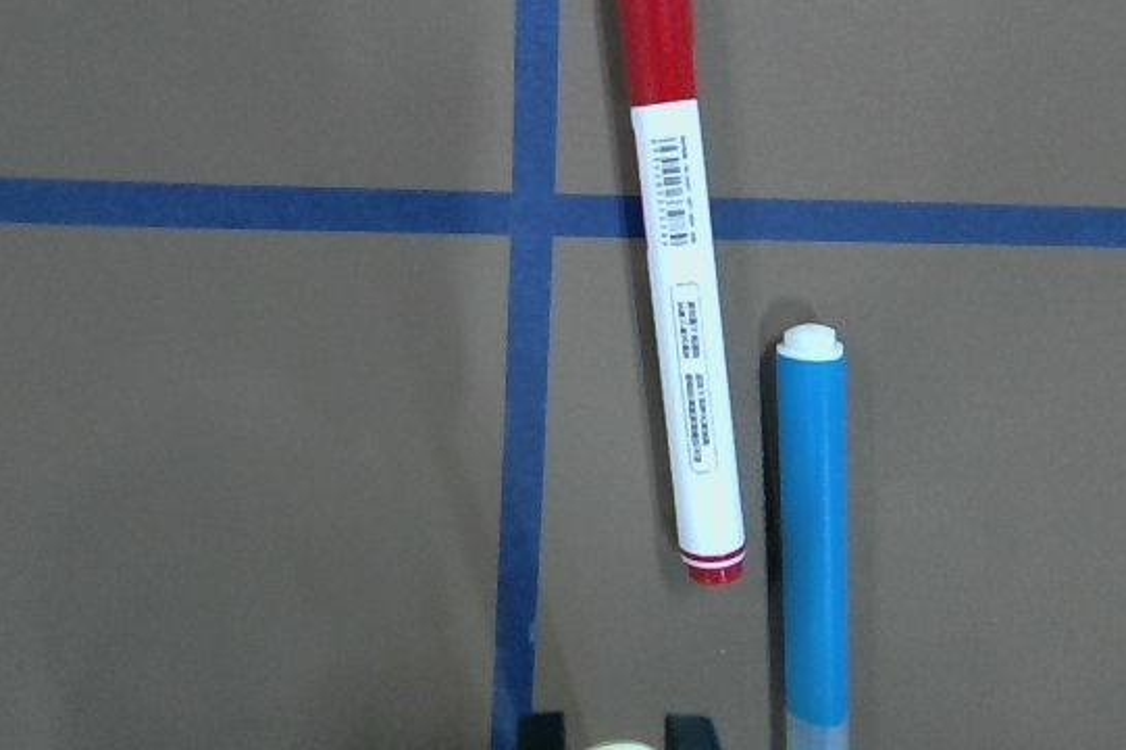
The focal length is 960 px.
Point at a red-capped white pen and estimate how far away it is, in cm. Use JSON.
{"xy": [681, 273], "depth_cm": 21.2}
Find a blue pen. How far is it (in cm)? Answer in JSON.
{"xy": [810, 542], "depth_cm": 22.7}
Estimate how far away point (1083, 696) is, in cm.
25.4
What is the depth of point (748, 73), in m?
0.22
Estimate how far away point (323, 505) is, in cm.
22.4
